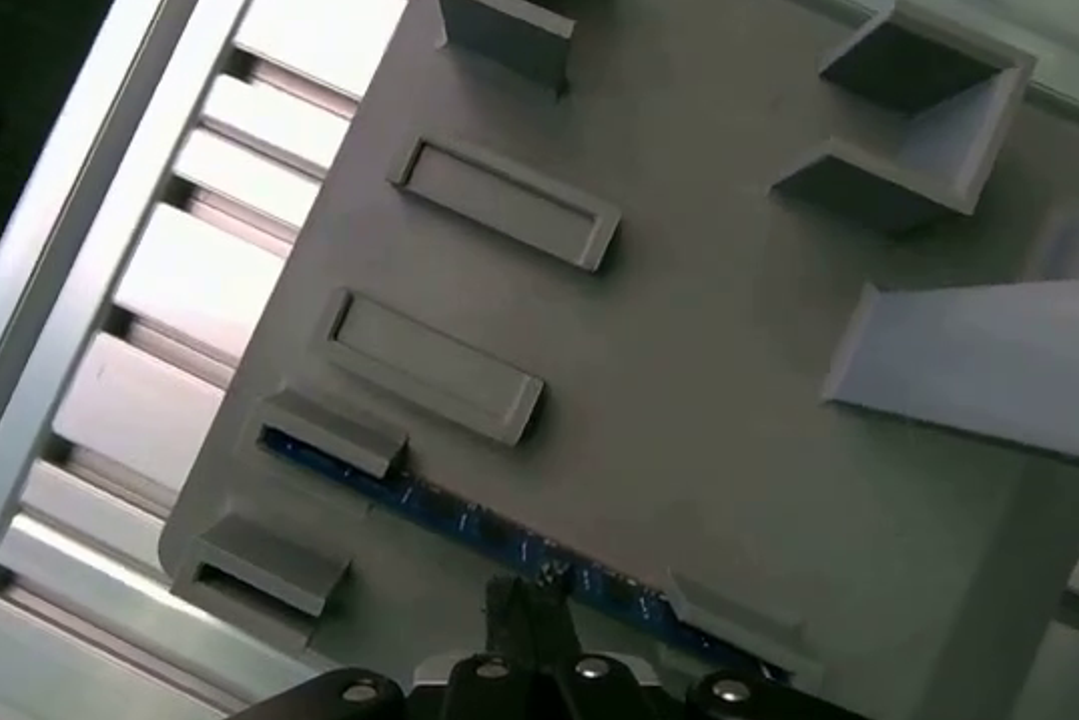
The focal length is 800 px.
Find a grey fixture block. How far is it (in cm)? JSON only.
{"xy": [480, 185], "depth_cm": 20.1}
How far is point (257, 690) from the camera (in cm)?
21.4
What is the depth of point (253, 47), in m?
0.223
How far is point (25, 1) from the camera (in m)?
1.074
